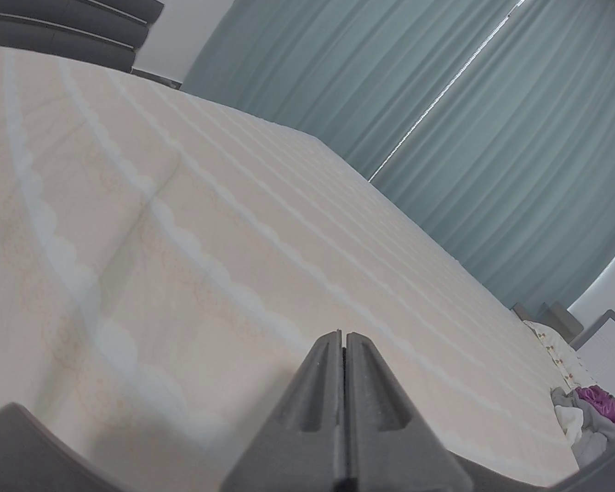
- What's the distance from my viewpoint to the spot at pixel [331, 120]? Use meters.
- 1.296 m.
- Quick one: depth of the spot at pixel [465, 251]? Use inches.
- 48.4 in.
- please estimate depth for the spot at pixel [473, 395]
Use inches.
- 8.2 in.
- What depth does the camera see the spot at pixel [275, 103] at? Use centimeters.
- 139.2 cm.
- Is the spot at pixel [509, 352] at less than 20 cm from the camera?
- Nope.
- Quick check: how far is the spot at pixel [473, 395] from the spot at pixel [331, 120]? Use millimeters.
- 1427 mm.
